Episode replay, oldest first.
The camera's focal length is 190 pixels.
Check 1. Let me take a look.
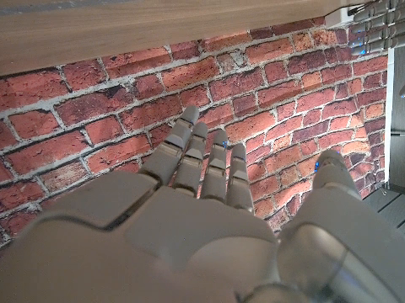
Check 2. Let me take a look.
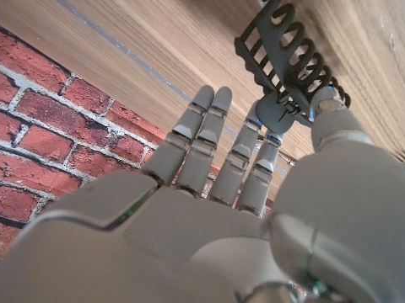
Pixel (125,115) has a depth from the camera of 57 cm.
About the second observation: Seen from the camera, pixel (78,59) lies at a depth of 42 cm.
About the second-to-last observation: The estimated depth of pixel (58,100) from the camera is 54 cm.
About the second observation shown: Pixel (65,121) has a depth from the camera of 52 cm.
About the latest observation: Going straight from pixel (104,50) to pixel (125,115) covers 25 cm.
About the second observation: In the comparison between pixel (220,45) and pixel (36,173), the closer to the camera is pixel (220,45).
